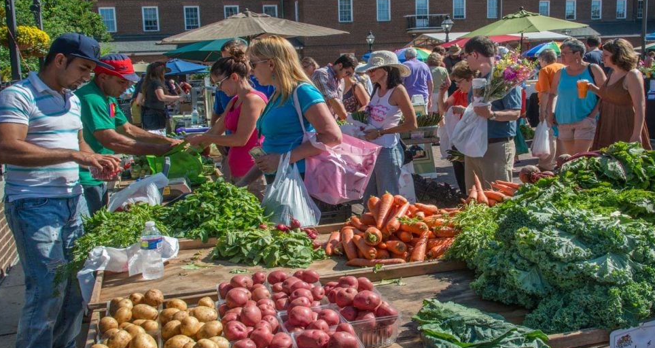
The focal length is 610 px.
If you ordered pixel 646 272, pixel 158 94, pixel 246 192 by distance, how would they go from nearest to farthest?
pixel 646 272 < pixel 246 192 < pixel 158 94

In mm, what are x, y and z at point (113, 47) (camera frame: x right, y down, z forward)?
(-14819, -8740, 42023)

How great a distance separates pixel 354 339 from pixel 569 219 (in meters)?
1.07

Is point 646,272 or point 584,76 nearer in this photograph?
point 646,272

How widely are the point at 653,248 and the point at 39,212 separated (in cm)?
319

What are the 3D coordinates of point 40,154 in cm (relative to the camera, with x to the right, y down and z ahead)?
(-158, -11, 333)

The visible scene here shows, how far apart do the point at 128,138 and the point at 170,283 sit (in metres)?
1.62

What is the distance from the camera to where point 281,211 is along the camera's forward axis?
4.02 meters

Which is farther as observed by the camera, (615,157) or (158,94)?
(158,94)

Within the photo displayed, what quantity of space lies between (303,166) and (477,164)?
1.99m

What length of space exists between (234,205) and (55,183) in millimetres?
1078

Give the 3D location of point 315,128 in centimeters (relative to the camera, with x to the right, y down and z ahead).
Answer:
(-8, -30, 403)

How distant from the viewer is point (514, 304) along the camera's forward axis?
9.01 ft

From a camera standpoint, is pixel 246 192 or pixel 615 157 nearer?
pixel 615 157

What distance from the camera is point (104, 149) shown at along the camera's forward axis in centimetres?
455

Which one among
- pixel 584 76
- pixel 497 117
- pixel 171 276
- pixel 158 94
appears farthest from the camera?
pixel 158 94

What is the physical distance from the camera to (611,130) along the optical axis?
6.40 metres

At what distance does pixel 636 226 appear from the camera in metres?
2.62

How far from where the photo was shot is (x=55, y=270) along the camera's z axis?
142 inches

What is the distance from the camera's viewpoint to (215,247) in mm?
3588

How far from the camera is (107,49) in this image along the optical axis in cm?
2190

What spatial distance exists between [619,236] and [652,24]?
56.5 metres

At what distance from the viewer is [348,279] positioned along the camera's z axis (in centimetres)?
272
